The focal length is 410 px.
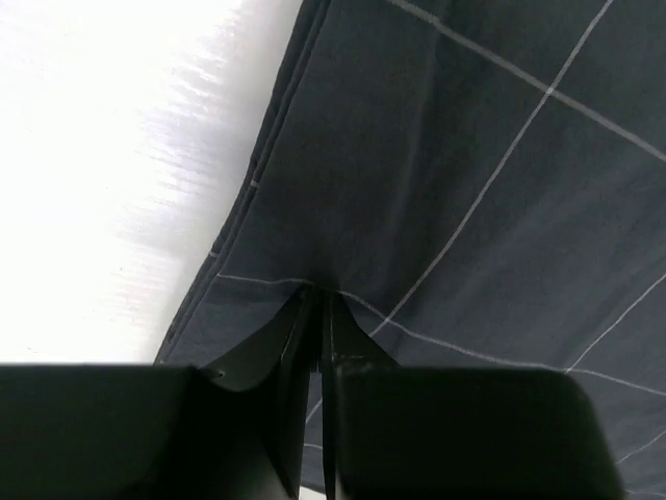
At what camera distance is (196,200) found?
0.121 m

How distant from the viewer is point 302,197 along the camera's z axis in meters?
0.113

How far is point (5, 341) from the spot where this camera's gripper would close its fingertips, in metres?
0.116

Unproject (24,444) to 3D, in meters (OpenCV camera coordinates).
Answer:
(-0.024, 0.015, 0.031)

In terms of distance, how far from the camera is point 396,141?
0.356 ft

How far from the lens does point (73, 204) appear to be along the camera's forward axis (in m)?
0.119

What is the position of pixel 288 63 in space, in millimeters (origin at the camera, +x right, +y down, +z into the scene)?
(-10, -44, 95)

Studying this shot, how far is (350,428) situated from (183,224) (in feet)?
0.352

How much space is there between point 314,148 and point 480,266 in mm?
70

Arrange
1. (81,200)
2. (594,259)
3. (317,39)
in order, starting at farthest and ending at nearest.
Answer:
1. (594,259)
2. (81,200)
3. (317,39)

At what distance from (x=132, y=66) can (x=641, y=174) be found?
5.88 inches

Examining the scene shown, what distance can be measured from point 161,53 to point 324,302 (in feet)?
0.269

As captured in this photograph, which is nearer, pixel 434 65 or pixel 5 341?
pixel 434 65

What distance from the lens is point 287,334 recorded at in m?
0.101

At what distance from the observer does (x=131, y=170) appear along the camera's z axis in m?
0.114

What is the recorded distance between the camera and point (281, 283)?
128mm

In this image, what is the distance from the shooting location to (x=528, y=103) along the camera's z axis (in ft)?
0.357

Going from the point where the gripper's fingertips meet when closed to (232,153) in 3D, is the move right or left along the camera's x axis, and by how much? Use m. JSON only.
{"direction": "left", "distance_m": 0.022}

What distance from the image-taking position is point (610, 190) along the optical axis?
12.8 cm

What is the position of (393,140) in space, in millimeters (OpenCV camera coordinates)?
(16, -30, 108)

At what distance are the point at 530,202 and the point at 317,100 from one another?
0.240 feet

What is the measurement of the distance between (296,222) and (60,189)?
0.223 feet

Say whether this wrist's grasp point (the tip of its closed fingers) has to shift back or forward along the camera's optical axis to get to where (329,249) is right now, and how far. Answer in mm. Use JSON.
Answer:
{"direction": "back", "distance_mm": 26}

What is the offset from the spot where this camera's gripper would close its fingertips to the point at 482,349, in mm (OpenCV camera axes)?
(67, 22, 16)

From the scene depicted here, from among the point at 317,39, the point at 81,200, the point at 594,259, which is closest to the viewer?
the point at 317,39

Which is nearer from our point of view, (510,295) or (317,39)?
(317,39)

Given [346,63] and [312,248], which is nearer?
[346,63]
